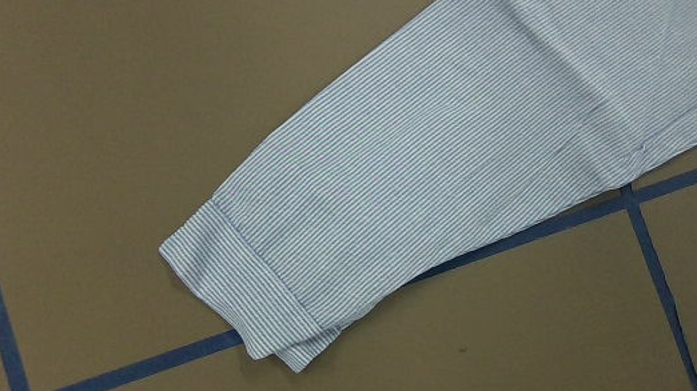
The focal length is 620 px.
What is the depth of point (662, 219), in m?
0.432
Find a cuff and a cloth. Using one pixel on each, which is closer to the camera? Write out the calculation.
Cuff: at (208, 254), depth ≈ 37.8 cm
Cloth: at (644, 23), depth ≈ 44.7 cm
Comparison: 37.8 < 44.7
Answer: cuff
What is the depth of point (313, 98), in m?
0.402
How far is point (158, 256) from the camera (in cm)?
37.7
